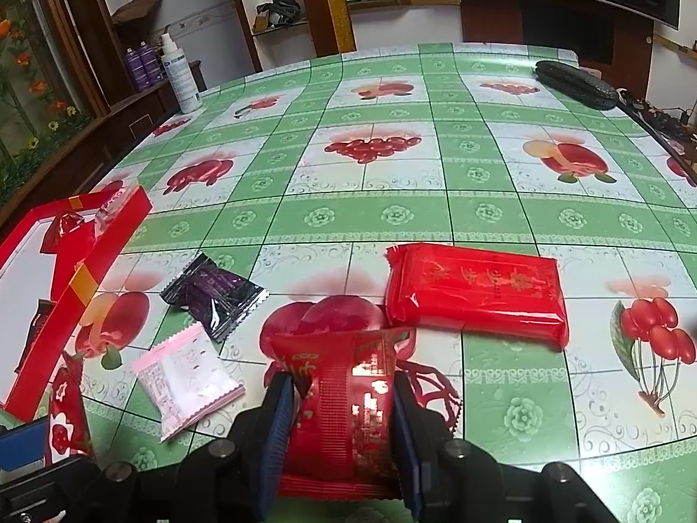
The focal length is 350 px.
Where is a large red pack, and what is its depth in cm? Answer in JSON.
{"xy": [477, 292], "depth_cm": 17.4}
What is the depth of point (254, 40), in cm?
116.1
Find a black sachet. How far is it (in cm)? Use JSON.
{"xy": [212, 295], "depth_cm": 21.0}
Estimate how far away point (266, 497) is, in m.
0.073
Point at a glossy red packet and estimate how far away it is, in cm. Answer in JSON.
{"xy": [343, 406], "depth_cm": 10.0}
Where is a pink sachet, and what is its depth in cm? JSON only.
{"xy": [187, 389], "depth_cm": 16.7}
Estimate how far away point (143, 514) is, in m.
0.061
